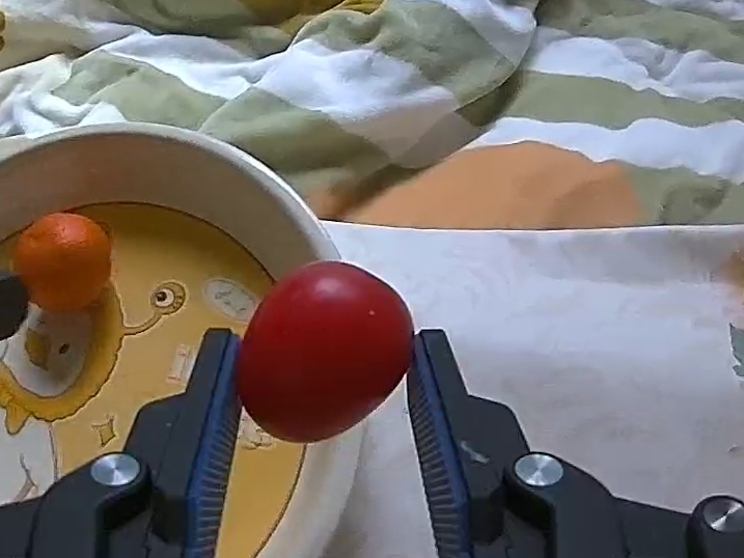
Query: Width across the red fruit, please.
A: 2.7 centimetres B: 11.6 centimetres C: 5.6 centimetres D: 1.3 centimetres
Result: A: 2.7 centimetres
